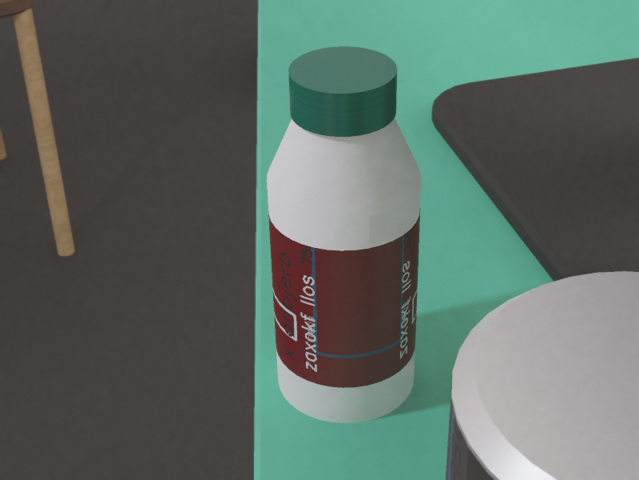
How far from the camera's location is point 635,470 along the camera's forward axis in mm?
178

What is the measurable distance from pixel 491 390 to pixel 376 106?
11.9 centimetres

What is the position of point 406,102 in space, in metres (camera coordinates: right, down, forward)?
(0.042, -0.066, 0.526)

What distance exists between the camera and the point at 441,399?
1.159 feet

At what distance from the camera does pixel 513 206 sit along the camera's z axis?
0.430 m

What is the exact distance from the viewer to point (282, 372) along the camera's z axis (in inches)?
13.80

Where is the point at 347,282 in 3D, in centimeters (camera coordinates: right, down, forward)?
(0.8, 1.2, 31.4)

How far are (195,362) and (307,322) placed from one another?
1.292 meters

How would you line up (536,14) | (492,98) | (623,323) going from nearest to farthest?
1. (623,323)
2. (492,98)
3. (536,14)

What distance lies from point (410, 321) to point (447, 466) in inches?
5.13

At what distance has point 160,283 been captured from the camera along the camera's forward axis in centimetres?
175.8

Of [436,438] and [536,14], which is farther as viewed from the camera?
[536,14]

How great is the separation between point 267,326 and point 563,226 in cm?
12.1

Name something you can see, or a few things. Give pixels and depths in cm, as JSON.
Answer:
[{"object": "bottle", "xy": [344, 239], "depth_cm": 30.6}]

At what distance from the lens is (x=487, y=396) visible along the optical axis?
19.3 centimetres

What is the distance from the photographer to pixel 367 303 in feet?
1.048

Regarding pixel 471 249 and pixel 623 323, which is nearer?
pixel 623 323

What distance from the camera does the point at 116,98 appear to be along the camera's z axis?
231.0 cm
